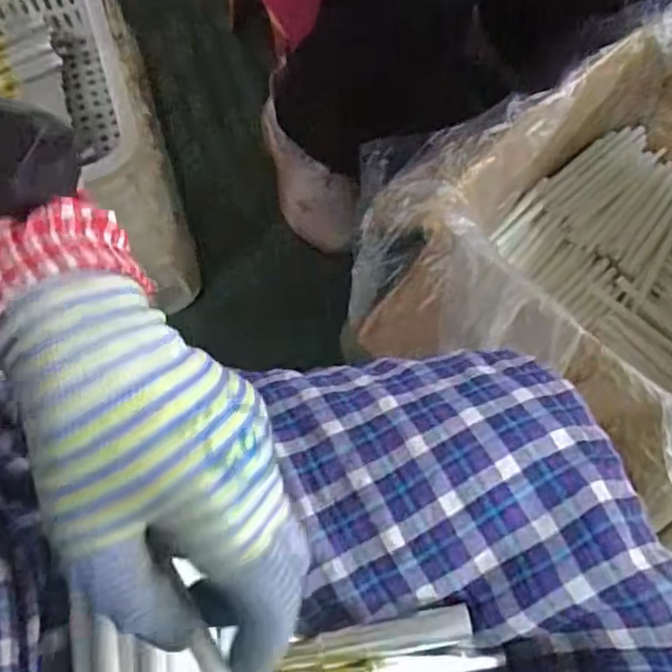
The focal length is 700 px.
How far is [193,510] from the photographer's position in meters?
0.232

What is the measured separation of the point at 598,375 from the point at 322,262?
1.469 ft

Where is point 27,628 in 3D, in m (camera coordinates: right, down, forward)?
(-0.125, 0.116, 0.298)

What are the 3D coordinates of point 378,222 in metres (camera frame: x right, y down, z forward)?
(0.036, -0.098, 0.574)

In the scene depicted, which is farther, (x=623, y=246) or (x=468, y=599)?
(x=623, y=246)

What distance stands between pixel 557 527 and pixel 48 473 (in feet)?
0.704

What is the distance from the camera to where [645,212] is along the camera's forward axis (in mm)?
773

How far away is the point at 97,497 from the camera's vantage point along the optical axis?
23.2 cm

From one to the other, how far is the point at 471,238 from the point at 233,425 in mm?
346

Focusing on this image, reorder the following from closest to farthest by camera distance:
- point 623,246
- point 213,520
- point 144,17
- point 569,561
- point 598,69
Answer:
1. point 213,520
2. point 569,561
3. point 598,69
4. point 623,246
5. point 144,17

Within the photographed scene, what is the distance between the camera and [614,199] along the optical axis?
2.553 ft

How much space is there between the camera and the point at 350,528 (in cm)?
33.3

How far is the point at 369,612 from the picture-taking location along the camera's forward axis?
33.1cm

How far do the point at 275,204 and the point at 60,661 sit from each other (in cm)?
65.3

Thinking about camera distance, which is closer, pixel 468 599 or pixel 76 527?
pixel 76 527

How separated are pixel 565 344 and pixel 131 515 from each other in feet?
1.176

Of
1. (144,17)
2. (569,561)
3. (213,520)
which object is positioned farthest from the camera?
(144,17)

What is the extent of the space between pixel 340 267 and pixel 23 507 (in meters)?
0.572

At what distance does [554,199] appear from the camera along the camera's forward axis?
2.520 feet

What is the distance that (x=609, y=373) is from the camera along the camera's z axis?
48.6cm

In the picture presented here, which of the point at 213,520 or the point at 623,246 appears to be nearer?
the point at 213,520

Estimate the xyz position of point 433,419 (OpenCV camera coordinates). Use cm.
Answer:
(4.9, 3.9, 35.0)

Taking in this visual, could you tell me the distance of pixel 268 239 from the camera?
0.893 meters
